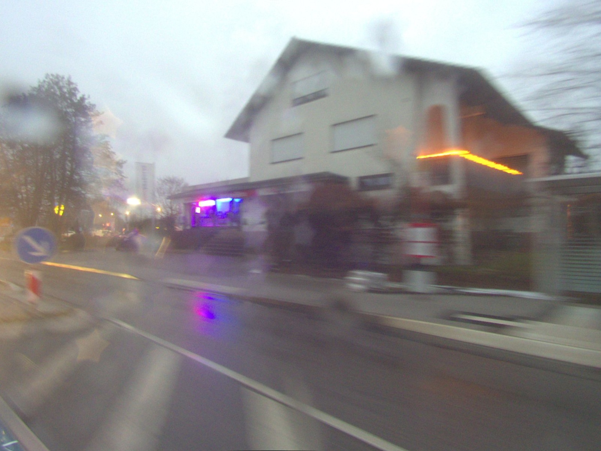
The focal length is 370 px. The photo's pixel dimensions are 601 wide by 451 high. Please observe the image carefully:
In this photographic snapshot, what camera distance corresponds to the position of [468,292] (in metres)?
9.42

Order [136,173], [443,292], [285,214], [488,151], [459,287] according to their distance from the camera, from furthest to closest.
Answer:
[136,173]
[488,151]
[285,214]
[459,287]
[443,292]

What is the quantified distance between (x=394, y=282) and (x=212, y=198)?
48.8 feet

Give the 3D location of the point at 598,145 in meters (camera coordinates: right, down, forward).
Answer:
(9.85, -2.59, 13.09)

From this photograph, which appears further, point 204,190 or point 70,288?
point 204,190

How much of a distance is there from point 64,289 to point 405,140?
530 inches

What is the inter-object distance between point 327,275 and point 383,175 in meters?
6.09

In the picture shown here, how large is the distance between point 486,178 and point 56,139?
35.0 metres

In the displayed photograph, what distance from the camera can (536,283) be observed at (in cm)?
1013

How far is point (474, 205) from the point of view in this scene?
10853 millimetres

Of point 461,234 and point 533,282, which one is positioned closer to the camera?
point 533,282

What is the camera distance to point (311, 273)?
13.1 metres

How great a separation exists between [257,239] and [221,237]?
3.63 metres

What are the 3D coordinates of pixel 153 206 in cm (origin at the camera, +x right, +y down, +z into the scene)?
(-1001, -126, 2492)

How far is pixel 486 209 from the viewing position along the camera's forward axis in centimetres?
1065

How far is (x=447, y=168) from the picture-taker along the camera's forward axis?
15141 millimetres

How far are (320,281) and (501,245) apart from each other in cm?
498

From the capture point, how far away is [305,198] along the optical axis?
1344 cm

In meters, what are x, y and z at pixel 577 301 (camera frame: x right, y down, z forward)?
(5.95, 1.59, 8.48)

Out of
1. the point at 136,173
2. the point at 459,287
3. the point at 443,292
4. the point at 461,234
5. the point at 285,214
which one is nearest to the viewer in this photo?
the point at 443,292

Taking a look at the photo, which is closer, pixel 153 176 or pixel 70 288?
pixel 70 288

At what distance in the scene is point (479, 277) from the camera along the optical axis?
10962mm

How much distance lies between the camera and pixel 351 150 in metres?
17.7
